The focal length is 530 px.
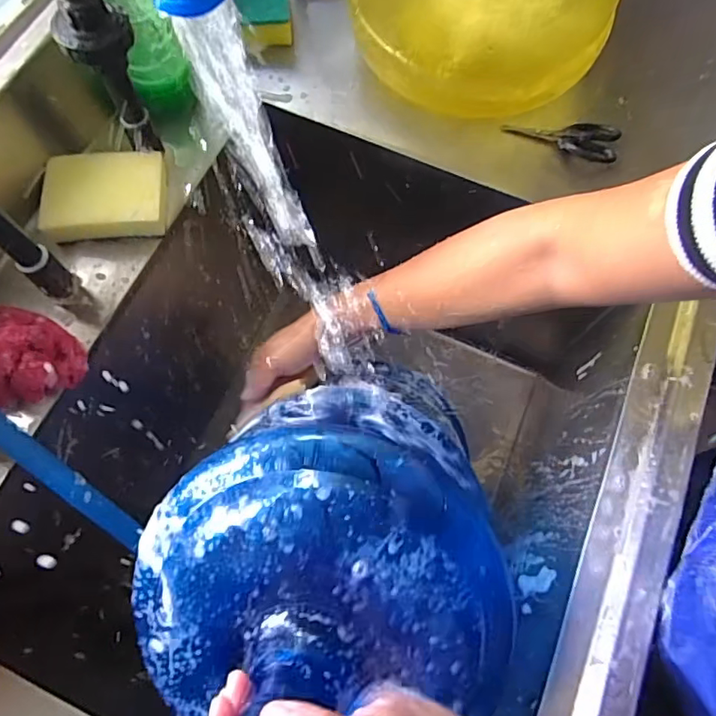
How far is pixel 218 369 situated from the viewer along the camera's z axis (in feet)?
2.341

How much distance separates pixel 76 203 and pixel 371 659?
413 millimetres

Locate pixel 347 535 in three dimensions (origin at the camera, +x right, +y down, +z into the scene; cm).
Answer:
(-0.6, 10.2, 30.5)

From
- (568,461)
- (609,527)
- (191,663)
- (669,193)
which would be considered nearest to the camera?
(669,193)

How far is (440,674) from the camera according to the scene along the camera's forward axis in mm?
309

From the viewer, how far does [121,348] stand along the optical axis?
500 millimetres

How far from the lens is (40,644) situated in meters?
0.423

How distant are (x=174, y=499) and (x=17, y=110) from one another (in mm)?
373

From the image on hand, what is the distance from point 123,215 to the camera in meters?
0.451

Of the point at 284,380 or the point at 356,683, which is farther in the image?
the point at 284,380

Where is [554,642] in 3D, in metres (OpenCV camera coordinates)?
(0.139, 0.201, 0.377)

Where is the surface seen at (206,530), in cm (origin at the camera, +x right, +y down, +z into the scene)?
(-9.1, 10.4, 32.1)

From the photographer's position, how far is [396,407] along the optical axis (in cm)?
45.3

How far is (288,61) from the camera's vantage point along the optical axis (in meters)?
0.578

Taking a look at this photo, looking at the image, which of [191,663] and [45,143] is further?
[45,143]

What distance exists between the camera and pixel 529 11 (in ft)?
1.731

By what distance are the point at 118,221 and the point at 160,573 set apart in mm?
288

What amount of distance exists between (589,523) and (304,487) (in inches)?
9.20

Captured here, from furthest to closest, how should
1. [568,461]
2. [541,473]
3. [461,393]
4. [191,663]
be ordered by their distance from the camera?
1. [461,393]
2. [541,473]
3. [568,461]
4. [191,663]

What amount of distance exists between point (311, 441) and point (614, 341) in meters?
0.335

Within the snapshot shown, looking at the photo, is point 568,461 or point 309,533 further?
point 568,461

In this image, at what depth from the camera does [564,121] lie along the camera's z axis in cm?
52.7

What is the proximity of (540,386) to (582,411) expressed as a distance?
0.281 metres
